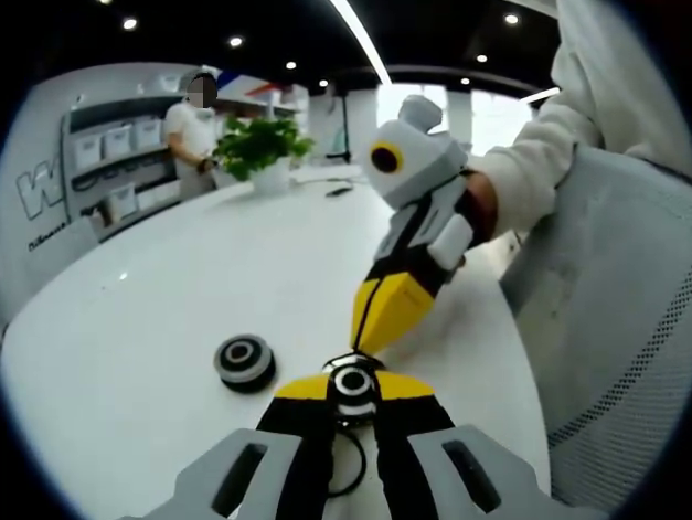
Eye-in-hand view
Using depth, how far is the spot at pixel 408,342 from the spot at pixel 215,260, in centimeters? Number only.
29.2
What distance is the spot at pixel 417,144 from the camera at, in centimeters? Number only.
14.9
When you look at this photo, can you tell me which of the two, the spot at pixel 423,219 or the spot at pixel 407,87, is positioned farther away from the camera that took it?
spot at pixel 407,87
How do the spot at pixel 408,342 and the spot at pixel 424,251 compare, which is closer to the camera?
spot at pixel 424,251
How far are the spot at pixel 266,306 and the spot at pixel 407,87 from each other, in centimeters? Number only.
560.5
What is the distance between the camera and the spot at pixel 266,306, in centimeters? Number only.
21.4
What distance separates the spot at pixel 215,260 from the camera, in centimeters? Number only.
31.4
